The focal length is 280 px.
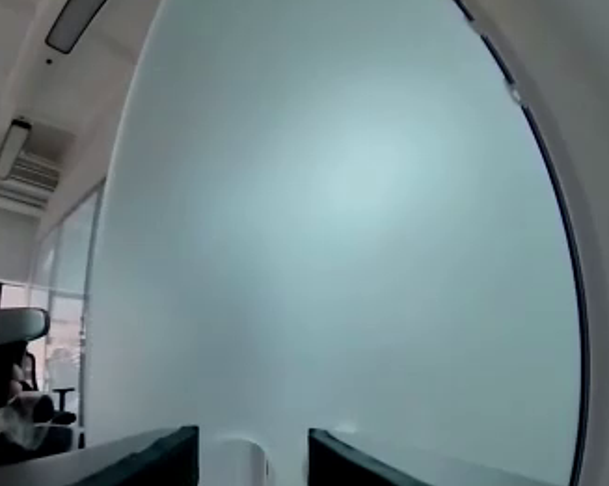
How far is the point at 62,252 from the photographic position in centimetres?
221.8

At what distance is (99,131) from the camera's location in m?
2.376

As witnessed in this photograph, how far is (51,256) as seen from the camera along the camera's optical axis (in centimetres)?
243.8

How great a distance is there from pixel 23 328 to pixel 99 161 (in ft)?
8.688

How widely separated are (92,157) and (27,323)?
294.6 centimetres

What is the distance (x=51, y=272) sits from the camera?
2339 mm

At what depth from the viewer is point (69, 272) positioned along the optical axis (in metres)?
1.976

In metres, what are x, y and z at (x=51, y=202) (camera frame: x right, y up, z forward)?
(-3.396, 0.705, 2.966)

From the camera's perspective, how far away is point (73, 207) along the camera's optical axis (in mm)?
2278

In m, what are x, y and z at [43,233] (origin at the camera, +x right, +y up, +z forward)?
(-3.464, 0.265, 2.867)

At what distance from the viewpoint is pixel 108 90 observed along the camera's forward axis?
253.2cm

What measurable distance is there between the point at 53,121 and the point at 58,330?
104.68 inches

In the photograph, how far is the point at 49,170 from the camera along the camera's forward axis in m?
2.898
